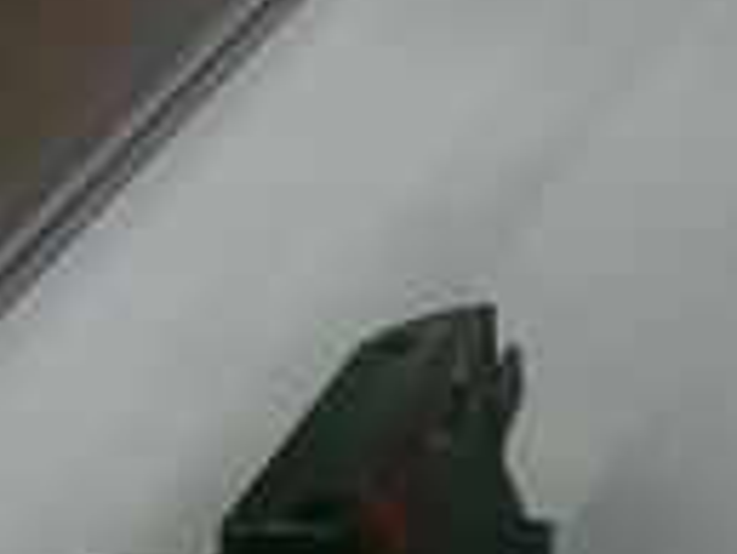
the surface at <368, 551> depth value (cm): 6.6
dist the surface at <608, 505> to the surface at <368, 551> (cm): 5.7
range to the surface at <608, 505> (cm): 11.7
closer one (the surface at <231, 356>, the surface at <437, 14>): surface at <231, 356>
